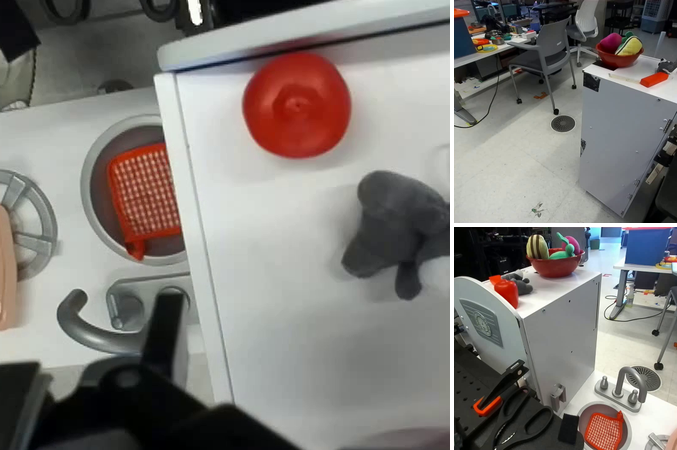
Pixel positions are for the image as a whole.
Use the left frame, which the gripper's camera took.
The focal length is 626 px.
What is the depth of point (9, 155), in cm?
68.0
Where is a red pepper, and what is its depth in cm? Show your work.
Position in the image: (297, 105)
Endpoints: (243, 105), (350, 105)
Size in pixels = 350 - 243 = 107 px
Actual size ≈ 3.9 cm
Depth = focal length * actual size / size in pixels = 626 * 3.9 / 107 = 22.8 cm
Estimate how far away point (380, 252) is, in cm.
25.0
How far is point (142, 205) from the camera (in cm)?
69.7
